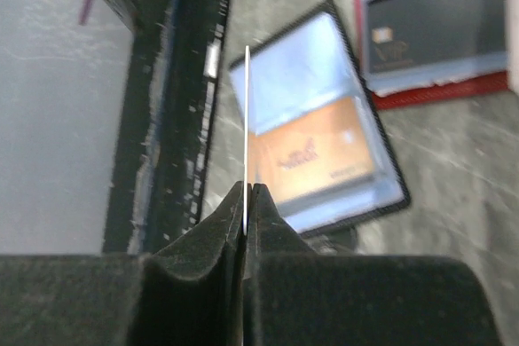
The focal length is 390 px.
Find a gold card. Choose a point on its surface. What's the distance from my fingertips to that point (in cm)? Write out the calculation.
Where the fingertips would meet: pixel (250, 192), depth ~ 14.9 cm
Gold card: pixel (309, 156), depth ~ 27.0 cm
Ahead = object depth - fingertip depth = 27.0 - 14.9 = 12.1 cm
Right of the fingertips ~ 3.7 cm
Down from the fingertips ~ -1.0 cm
Distance = sqrt(ahead**2 + right**2 + down**2) = sqrt(12.1**2 + 3.7**2 + (-1.0)**2) = 12.7 cm
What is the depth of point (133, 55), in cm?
40.1
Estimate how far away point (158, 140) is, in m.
0.369
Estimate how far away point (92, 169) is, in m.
0.416
